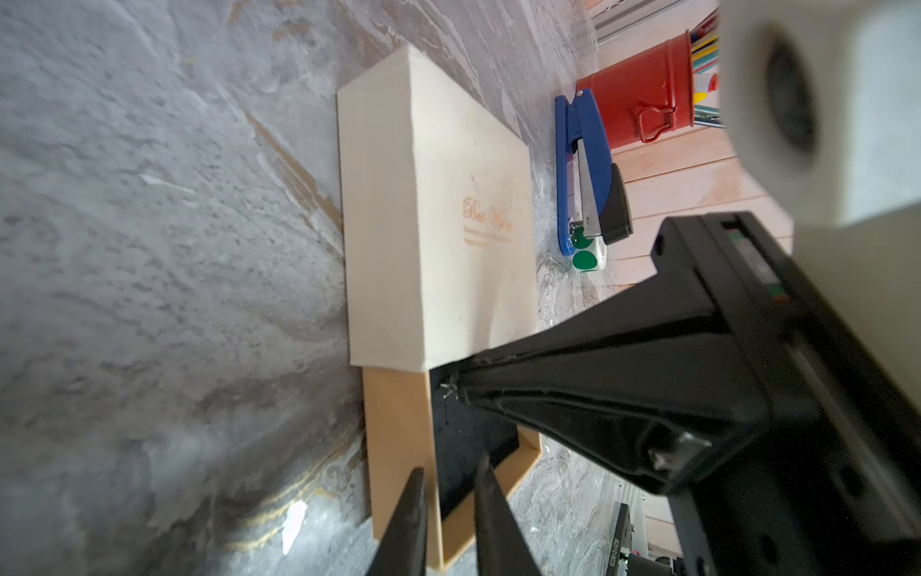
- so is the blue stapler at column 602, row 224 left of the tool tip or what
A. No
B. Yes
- A.
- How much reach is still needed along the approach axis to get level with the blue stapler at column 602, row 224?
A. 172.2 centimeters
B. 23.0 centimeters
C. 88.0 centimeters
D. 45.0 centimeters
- B.
